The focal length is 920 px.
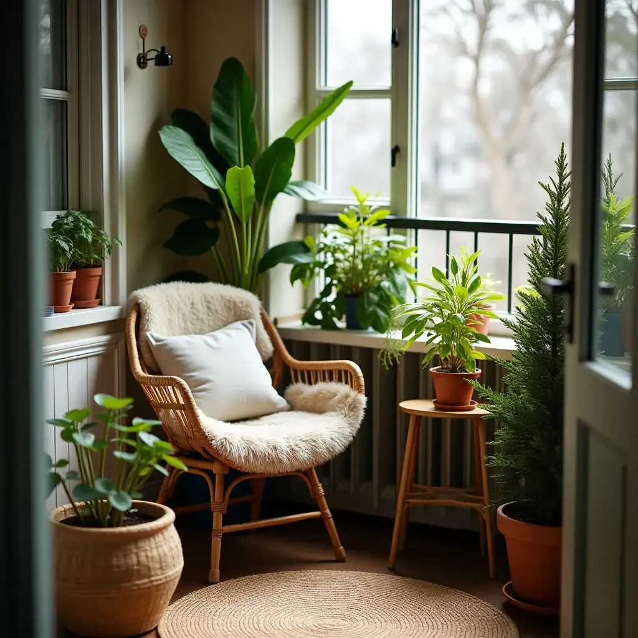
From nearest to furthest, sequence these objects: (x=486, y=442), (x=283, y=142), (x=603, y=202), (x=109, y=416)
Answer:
(x=603, y=202), (x=109, y=416), (x=486, y=442), (x=283, y=142)

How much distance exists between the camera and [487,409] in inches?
120

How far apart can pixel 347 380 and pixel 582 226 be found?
200 centimetres

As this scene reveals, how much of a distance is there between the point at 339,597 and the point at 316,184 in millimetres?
1741

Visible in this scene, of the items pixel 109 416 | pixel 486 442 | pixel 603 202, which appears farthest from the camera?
pixel 486 442

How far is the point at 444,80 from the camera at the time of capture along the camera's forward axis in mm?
3756

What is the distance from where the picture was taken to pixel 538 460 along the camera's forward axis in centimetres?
289

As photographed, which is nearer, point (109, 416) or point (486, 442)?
point (109, 416)

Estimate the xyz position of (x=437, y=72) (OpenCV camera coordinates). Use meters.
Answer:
(0.49, -1.02, 3.77)

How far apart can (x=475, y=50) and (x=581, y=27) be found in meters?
1.74

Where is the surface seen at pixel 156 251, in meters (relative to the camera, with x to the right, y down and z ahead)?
(-0.68, -0.28, 3.85)

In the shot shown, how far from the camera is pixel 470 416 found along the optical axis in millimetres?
3227

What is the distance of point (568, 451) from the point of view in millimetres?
2090

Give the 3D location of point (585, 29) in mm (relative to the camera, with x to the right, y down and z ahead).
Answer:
(570, -618, 1954)

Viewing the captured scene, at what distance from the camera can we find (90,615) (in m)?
2.62

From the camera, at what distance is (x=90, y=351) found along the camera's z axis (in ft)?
11.4

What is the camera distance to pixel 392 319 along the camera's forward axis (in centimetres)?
368

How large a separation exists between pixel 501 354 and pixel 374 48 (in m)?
1.43

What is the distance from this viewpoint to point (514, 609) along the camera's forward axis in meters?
2.99

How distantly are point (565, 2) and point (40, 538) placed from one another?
2.86 metres

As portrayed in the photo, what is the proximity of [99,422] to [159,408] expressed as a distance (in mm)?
276

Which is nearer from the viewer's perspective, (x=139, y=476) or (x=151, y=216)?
(x=139, y=476)

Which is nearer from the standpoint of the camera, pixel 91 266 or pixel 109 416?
pixel 109 416
